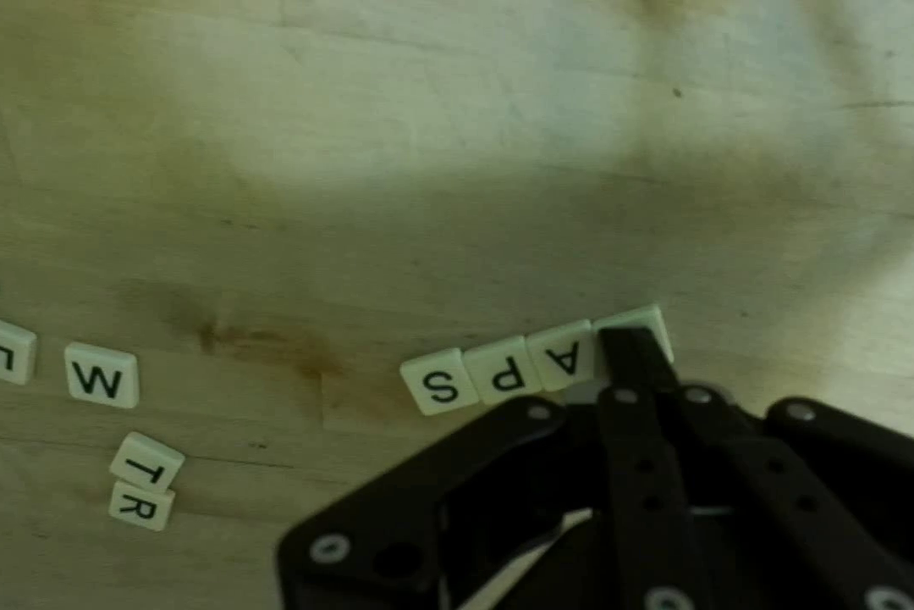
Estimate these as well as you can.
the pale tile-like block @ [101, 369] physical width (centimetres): 2.0
